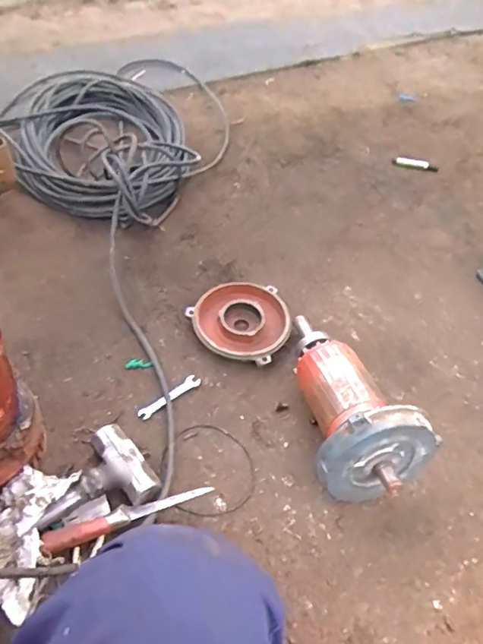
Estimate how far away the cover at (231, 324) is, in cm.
97.9
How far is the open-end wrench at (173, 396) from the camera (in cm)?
88.5
